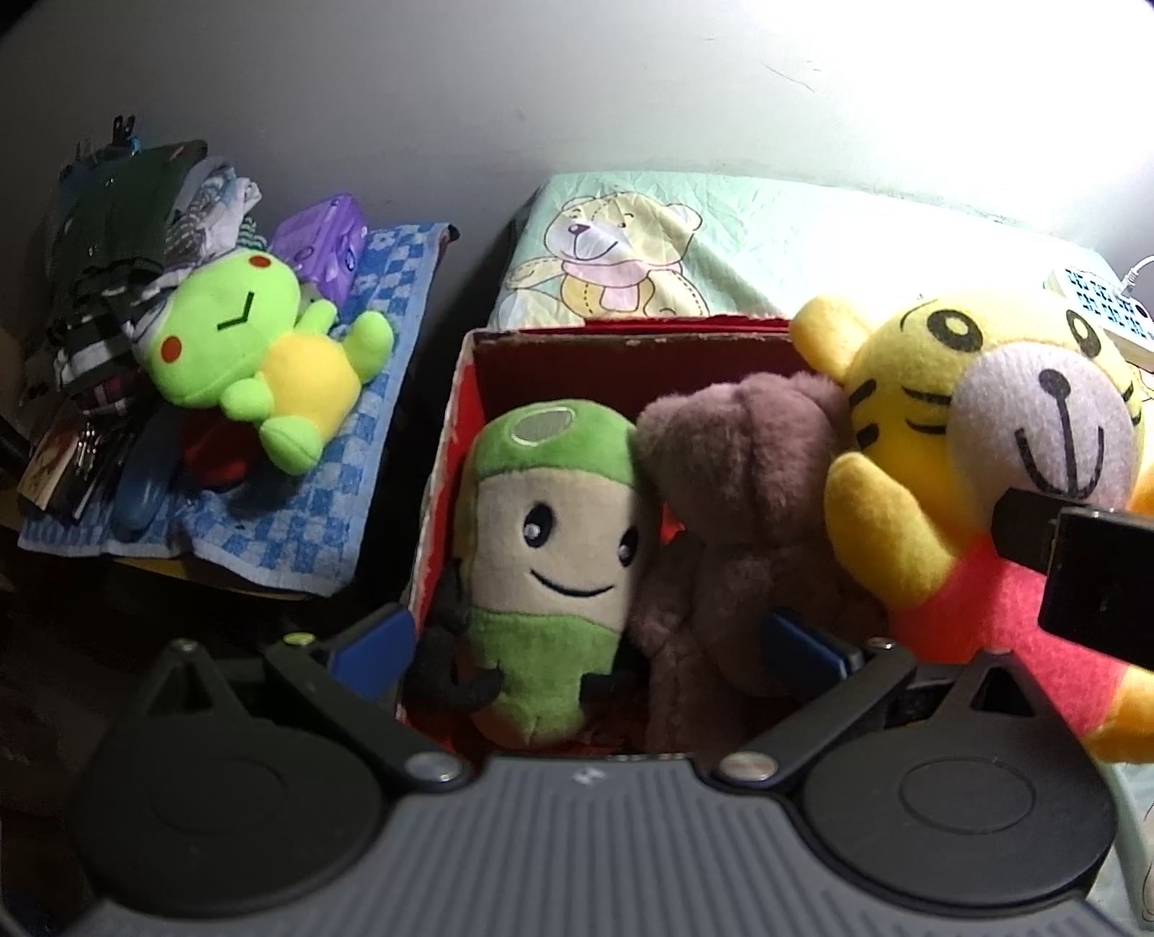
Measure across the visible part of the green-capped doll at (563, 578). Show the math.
True span ≈ 6.4 cm
Opposite edges: (453, 549), (632, 597)
Apparent span = √((632 − 453)² + (597 − 549)²) = 185 px
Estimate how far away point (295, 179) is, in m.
0.534
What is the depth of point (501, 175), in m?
0.543
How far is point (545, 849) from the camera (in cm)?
4.6
